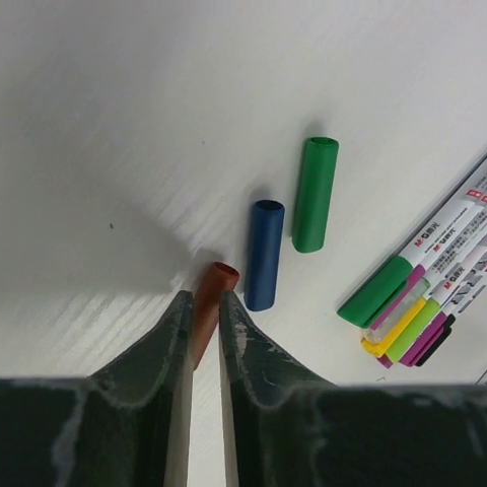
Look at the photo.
What gripper opening do I need for the blue cap at x=265, y=254 in cm?

1.2 cm

Estimate the distance between the camera and the brown-red pen cap at x=215, y=281.
A: 15.5 cm
B: 7.9 cm

A

If I drew a straight line from the green cap at x=315, y=193 to the brown-red pen cap at x=215, y=281, how long would it be?
A: 3.0 cm
B: 4.7 cm

B

